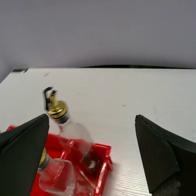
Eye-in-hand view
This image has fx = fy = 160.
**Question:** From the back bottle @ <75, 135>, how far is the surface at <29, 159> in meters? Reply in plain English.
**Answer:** About 0.211 metres.

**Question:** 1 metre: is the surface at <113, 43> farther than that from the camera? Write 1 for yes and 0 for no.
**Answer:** 0

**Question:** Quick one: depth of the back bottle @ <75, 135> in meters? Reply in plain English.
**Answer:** I'd say 0.315 metres.

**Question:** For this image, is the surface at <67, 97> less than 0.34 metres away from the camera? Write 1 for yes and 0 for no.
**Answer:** 0

